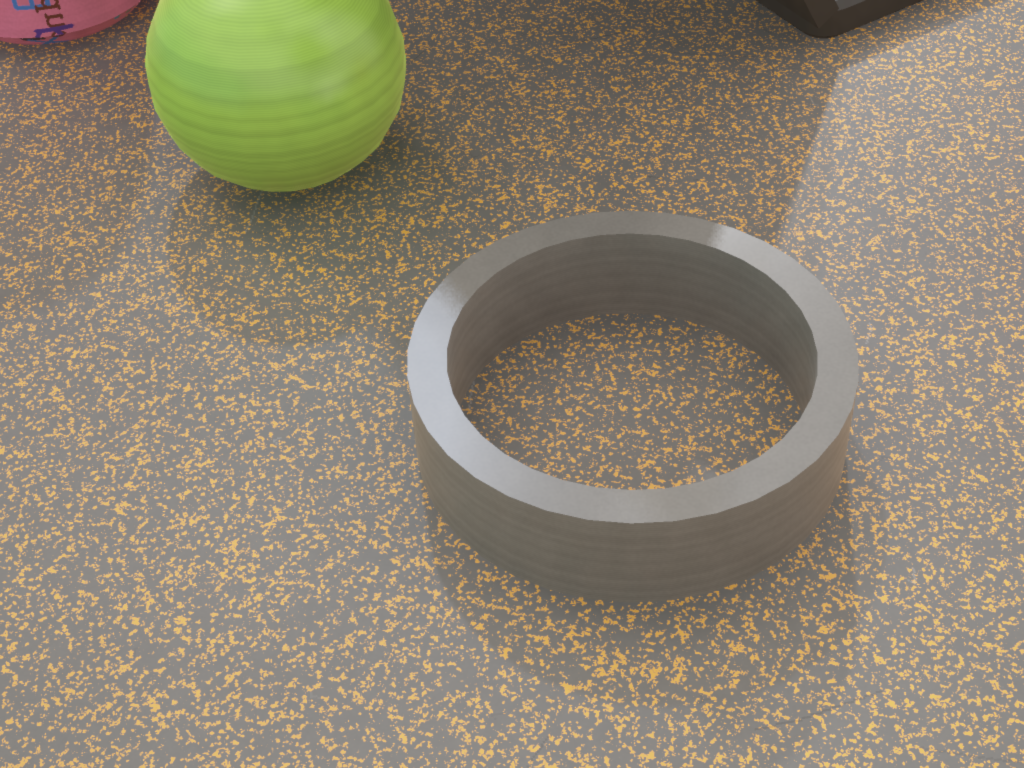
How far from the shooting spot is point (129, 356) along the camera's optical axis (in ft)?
1.165

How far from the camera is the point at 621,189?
39.3cm

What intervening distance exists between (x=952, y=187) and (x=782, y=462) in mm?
130

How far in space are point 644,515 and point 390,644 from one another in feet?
0.182

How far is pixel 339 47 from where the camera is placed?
36.0 centimetres

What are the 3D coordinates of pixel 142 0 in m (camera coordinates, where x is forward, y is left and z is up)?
(0.468, 0.113, 0.117)

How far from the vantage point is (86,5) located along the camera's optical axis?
1.452 feet

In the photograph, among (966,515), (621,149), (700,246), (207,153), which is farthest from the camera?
(621,149)

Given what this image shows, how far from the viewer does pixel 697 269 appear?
1.129 feet

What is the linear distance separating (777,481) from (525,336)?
0.282 feet

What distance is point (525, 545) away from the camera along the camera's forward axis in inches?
11.67

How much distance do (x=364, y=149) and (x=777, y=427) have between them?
126mm

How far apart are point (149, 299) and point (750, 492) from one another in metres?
0.161

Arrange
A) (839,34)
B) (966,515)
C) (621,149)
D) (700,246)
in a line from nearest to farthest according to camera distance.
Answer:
1. (966,515)
2. (700,246)
3. (621,149)
4. (839,34)

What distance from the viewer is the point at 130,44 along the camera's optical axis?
0.451m

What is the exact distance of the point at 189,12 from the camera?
36.0 centimetres

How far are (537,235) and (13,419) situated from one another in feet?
0.407

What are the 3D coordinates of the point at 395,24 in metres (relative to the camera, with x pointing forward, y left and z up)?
(0.379, 0.029, 0.089)

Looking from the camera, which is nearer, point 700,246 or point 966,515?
point 966,515

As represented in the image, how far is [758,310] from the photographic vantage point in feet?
1.113

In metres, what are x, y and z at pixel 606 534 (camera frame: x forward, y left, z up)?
(0.286, -0.018, -0.028)

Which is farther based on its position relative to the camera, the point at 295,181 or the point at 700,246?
the point at 295,181
